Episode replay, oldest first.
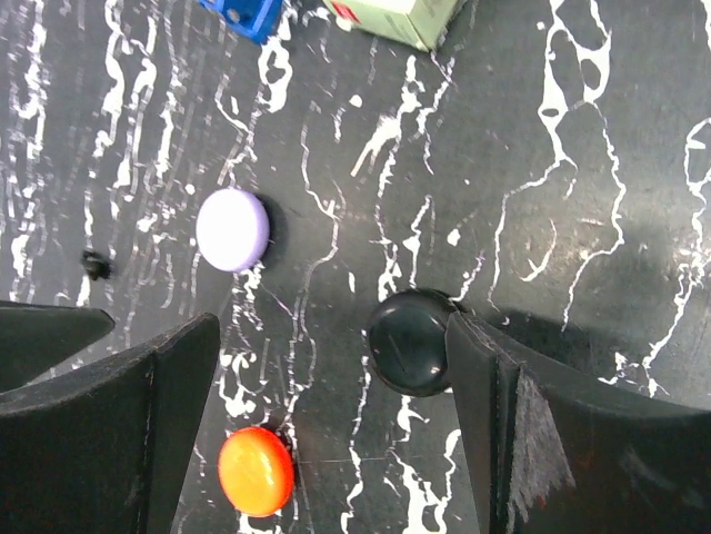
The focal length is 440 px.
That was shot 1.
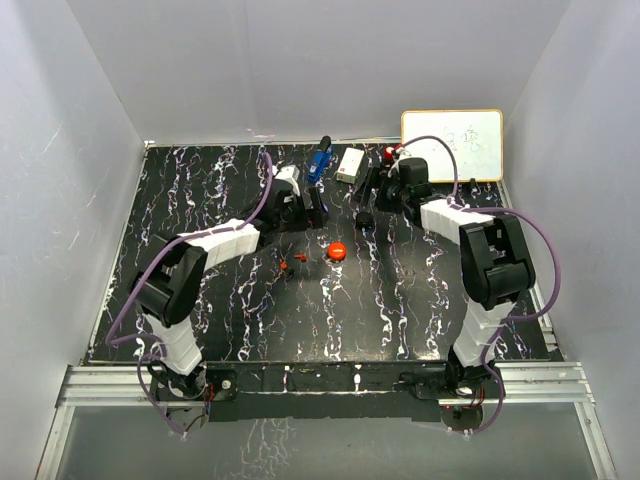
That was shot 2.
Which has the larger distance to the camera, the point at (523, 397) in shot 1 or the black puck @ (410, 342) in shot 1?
The more distant is the black puck @ (410, 342) in shot 1.

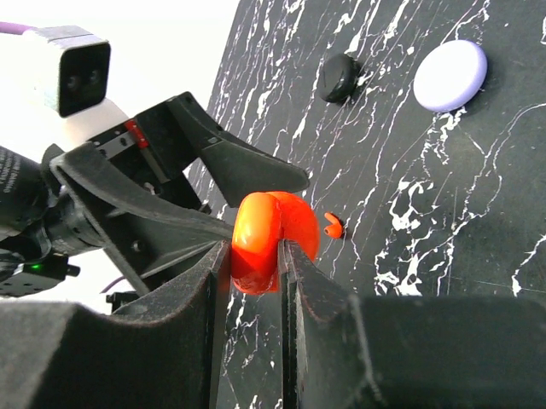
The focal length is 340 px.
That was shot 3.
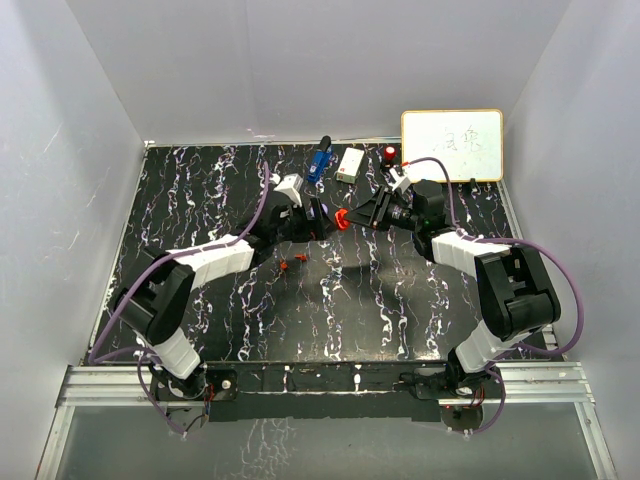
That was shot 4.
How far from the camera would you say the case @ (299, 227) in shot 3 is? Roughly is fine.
Estimated at 15 cm.

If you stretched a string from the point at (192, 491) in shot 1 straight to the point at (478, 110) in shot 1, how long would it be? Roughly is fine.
The distance is about 30 cm.

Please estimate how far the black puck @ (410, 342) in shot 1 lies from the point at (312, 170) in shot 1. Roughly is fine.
Around 11 cm, point to point.

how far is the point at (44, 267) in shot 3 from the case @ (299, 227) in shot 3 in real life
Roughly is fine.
It's about 23 cm.

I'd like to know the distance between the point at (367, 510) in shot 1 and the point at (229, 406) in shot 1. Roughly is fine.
Roughly 11 cm.

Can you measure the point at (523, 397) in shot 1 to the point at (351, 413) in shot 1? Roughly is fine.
I'd say 16 cm.

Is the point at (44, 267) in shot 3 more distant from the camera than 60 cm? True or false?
false

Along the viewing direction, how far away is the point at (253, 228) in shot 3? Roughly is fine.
Roughly 14 cm from the viewpoint.

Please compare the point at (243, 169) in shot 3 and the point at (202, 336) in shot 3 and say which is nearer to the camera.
the point at (202, 336) in shot 3

